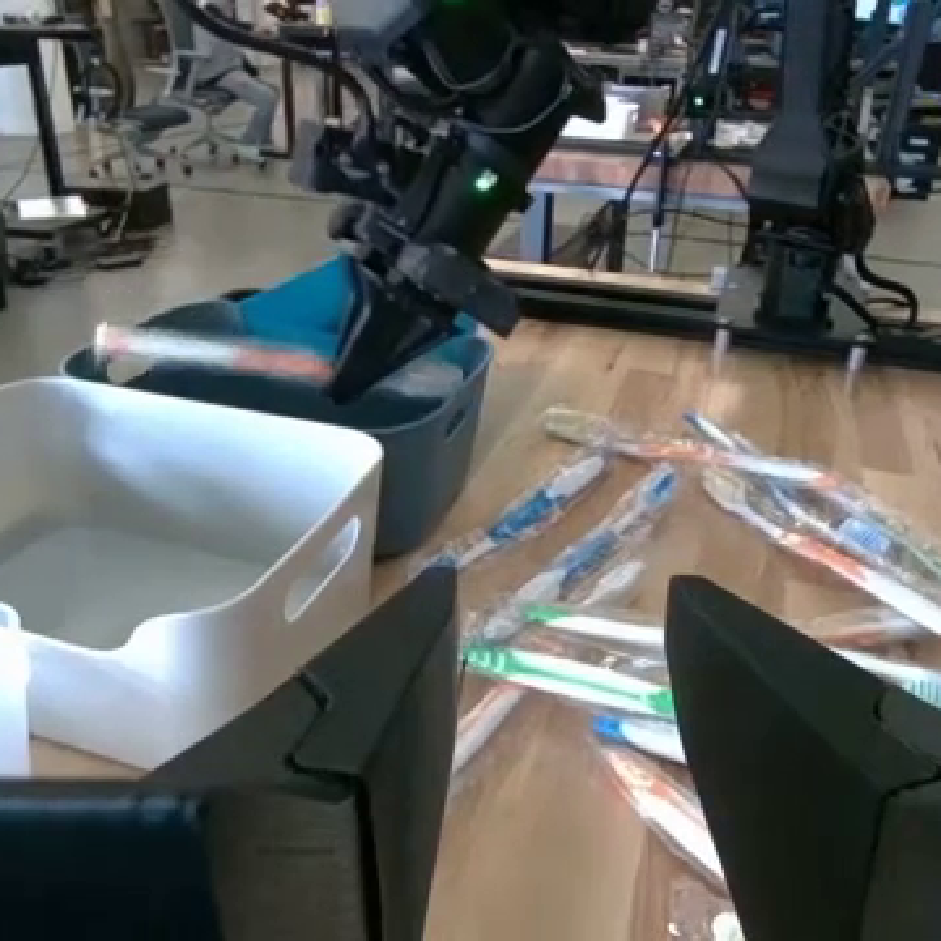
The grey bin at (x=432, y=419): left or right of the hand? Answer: left
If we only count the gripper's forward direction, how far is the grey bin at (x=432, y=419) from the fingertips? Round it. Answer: 29 centimetres
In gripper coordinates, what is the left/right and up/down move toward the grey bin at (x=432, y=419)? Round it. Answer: 4 centimetres left, 5 centimetres down
